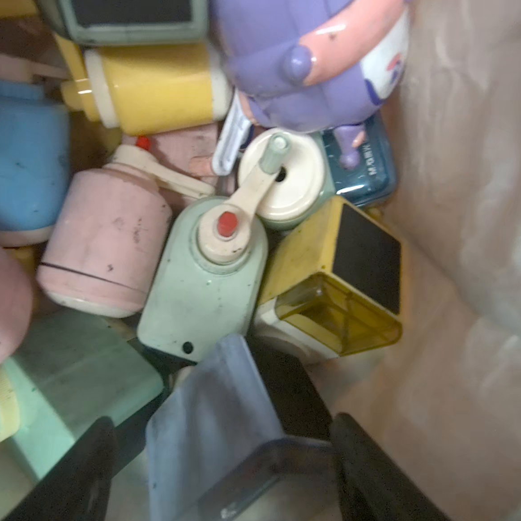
the grey-blue sharpener at pixel (207, 400) offset from gripper (L/R) (mm; positive means right) = -7
the grey-blue sharpener at pixel (207, 400) distance along gripper axis (mm) = 26
